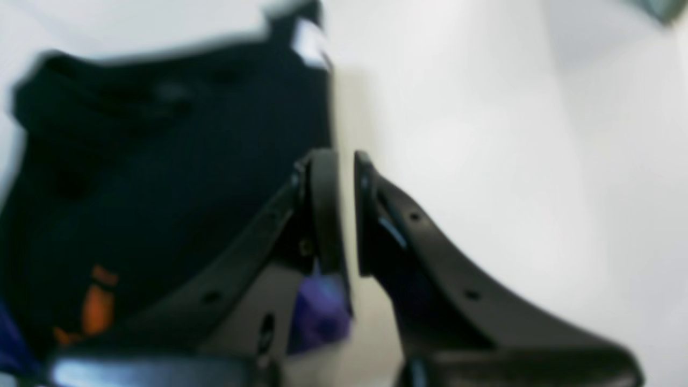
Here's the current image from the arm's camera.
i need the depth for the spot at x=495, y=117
21.9 cm, roughly.

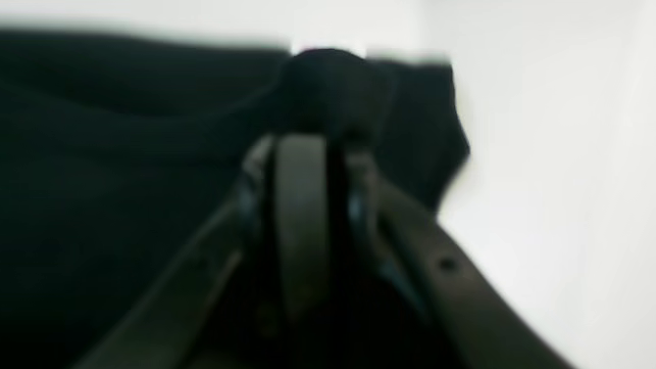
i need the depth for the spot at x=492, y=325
7.1 cm, roughly.

